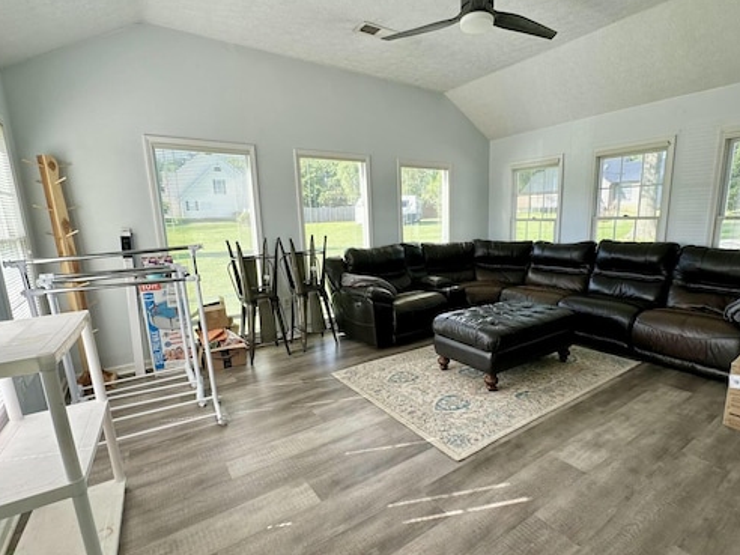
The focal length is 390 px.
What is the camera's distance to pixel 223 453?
92.4 inches

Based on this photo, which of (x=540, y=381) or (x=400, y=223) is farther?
(x=400, y=223)

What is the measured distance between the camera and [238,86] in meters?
4.12

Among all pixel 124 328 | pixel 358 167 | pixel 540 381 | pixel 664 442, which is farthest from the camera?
pixel 358 167

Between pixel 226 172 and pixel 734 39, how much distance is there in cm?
485

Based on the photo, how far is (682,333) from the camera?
9.48 feet

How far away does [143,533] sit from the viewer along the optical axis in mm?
1788

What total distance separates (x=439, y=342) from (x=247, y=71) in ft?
10.9

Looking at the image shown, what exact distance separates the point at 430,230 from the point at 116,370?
4118 millimetres

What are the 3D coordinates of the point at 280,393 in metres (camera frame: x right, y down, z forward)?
(-0.68, 0.92, 3.12)

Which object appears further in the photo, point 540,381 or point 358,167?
point 358,167

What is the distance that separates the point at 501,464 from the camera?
6.61ft

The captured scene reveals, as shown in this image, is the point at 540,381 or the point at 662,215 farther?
the point at 662,215

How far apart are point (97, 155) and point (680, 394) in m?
5.08

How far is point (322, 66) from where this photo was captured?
4.54m

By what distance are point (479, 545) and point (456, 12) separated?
379 cm

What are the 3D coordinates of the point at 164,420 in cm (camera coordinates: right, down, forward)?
(-140, 100, 282)

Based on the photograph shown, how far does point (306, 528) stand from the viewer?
1.71 meters

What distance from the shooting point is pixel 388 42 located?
12.9 ft

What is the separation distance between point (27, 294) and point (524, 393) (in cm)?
313

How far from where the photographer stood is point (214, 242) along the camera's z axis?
423cm

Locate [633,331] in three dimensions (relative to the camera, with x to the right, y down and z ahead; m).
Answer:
(2.39, 0.49, 3.21)

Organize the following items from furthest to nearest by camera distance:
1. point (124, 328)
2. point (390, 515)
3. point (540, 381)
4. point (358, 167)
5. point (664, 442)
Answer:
point (358, 167), point (124, 328), point (540, 381), point (664, 442), point (390, 515)
